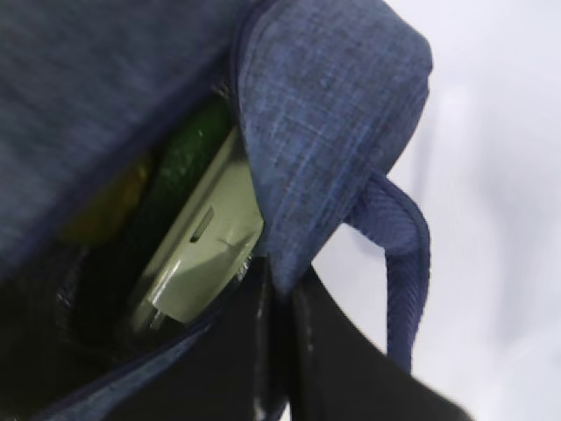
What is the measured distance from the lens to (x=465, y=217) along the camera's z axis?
12.58 inches

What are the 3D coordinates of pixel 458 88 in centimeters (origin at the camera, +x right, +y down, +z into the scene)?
(14.0, -8.4, 34.4)

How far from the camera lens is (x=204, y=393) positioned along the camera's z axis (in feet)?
0.201

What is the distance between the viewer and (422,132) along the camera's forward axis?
0.340 metres

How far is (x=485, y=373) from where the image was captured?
0.294 m

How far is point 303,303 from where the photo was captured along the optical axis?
90 mm

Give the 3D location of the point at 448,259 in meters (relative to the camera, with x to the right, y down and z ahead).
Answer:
(0.121, 0.047, 0.314)

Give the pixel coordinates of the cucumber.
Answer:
(185,158)

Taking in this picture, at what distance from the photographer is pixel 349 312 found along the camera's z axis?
315 millimetres

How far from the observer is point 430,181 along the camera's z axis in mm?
329

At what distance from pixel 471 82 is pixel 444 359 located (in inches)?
8.30

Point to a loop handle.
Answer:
[408, 264]

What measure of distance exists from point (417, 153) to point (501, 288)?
0.113 metres

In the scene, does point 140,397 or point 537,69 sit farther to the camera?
point 537,69

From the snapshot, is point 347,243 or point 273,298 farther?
point 347,243

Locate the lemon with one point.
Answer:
(106, 206)

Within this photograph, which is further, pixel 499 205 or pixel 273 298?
pixel 499 205

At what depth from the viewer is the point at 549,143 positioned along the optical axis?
0.324m

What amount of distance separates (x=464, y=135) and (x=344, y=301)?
15.7 centimetres

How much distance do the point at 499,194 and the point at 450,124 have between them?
6.4 centimetres
